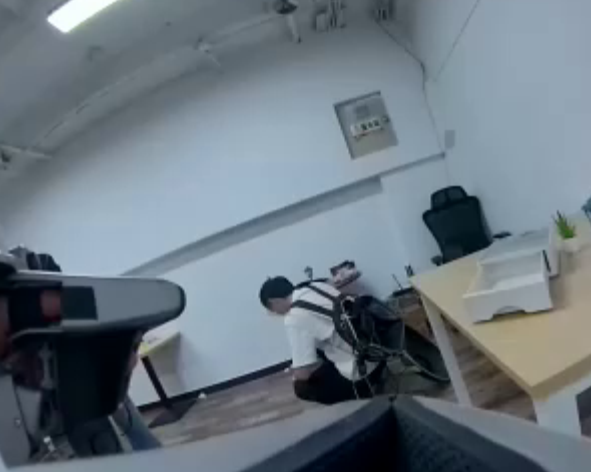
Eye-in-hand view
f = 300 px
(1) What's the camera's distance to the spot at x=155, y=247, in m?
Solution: 2.987 m
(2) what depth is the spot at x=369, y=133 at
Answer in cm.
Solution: 261.9 cm
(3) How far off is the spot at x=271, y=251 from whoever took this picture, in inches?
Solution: 110.2 in
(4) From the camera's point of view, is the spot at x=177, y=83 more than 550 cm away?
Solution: nope
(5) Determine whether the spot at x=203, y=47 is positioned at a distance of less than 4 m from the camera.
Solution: yep
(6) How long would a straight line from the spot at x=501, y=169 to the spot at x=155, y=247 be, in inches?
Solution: 121.6 in
